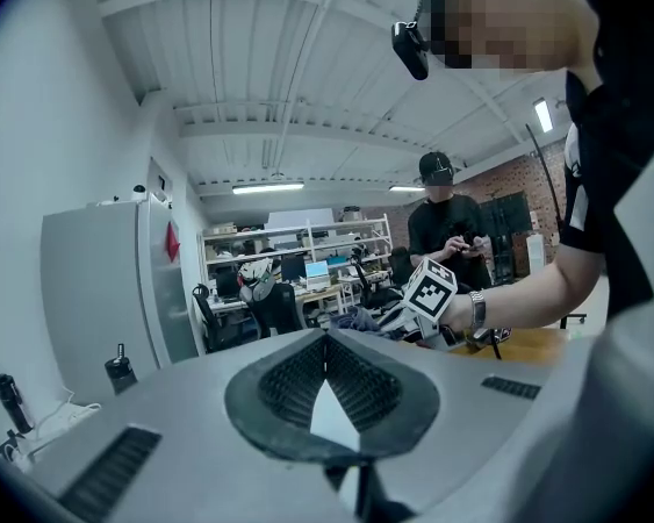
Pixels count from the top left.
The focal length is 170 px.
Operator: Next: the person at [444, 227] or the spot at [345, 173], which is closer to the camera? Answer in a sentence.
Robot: Of the person at [444, 227] and the spot at [345, 173], the camera is closer to the person at [444, 227].
